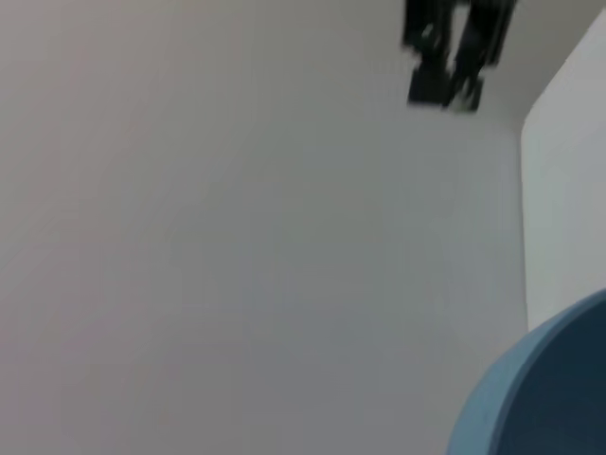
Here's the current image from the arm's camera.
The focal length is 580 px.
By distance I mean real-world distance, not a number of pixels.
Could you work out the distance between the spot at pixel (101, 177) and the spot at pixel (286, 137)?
The spot at pixel (101, 177) and the spot at pixel (286, 137) sit about 19.1 centimetres from each other.

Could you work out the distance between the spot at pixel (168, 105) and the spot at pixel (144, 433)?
The spot at pixel (168, 105) and the spot at pixel (144, 433) sit about 32.6 centimetres from each other.

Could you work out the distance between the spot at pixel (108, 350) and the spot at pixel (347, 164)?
The spot at pixel (108, 350) and the spot at pixel (347, 164) sit about 29.8 centimetres from each other.

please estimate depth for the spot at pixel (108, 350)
The distance from the camera to the spot at pixel (108, 350) comes out to 50.4 centimetres.

